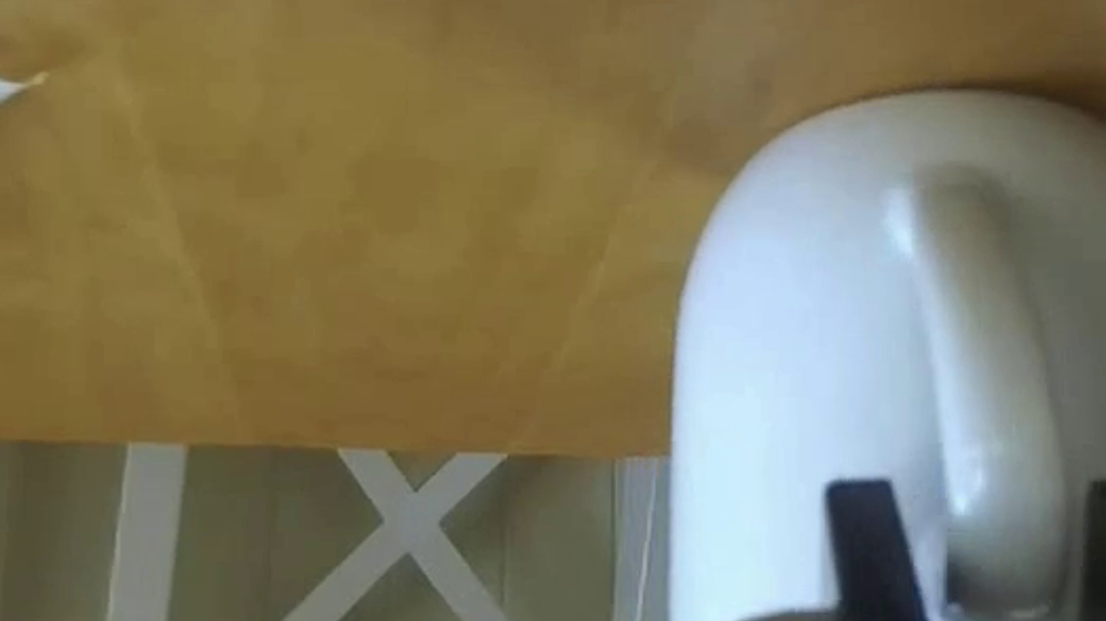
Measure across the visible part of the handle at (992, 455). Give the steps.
Physical size: about 5.6 cm
Edge pixels: (950, 170), (1017, 615)
Size in the image = sqrt((1017 - 950)^2 + (615 - 170)^2) = 450 px
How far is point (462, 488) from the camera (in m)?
0.977
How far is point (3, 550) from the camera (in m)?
1.029
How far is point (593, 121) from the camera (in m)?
0.222
